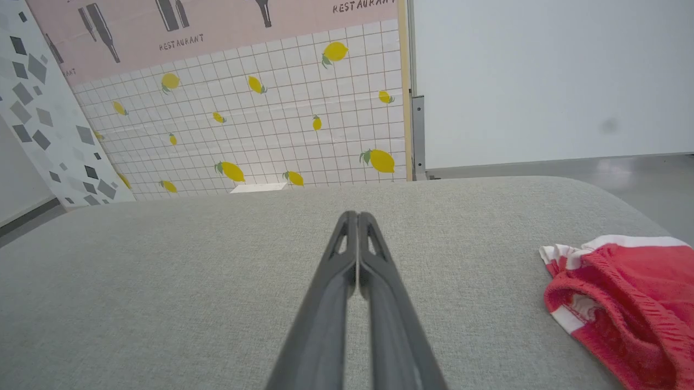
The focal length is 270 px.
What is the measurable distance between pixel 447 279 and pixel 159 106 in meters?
1.05

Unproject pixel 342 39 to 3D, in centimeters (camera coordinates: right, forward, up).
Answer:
(-1.0, 70.3, 40.9)

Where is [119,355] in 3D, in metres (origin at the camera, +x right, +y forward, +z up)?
(-0.188, 0.215, -0.133)

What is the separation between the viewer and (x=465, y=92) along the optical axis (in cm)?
85.2

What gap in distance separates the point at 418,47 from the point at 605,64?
1.752 ft

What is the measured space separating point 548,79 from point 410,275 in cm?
87.5

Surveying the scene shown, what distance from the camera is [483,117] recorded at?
0.88 metres

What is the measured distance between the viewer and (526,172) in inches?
36.95

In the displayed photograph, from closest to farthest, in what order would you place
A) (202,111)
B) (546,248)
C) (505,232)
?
(546,248)
(505,232)
(202,111)

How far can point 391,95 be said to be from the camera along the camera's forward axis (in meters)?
0.75

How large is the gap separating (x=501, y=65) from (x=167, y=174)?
4.015 ft

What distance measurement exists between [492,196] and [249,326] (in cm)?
31.5

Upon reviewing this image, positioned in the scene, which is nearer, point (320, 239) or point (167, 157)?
point (320, 239)

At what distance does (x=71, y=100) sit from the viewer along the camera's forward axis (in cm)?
94.1

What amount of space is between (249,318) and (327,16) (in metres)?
0.72

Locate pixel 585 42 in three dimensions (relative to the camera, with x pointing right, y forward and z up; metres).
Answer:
(0.671, 0.725, 0.429)

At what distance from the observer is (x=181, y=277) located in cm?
29.0

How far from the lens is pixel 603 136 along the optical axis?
2.740 feet

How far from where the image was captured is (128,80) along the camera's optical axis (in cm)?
87.1

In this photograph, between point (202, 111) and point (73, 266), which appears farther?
point (202, 111)

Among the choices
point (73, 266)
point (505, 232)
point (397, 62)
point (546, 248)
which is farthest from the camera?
point (397, 62)

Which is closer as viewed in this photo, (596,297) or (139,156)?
(596,297)

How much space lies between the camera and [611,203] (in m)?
0.32
